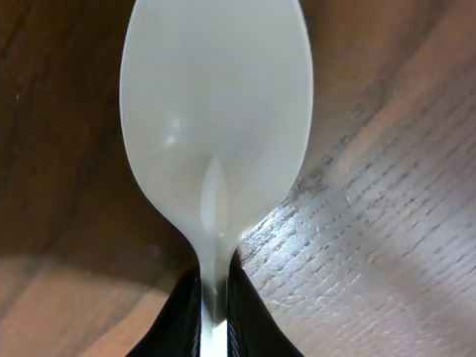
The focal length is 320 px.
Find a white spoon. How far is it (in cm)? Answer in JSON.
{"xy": [217, 84], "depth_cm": 6.8}
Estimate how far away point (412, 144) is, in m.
0.08
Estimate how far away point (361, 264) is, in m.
0.10
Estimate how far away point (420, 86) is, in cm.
7.4
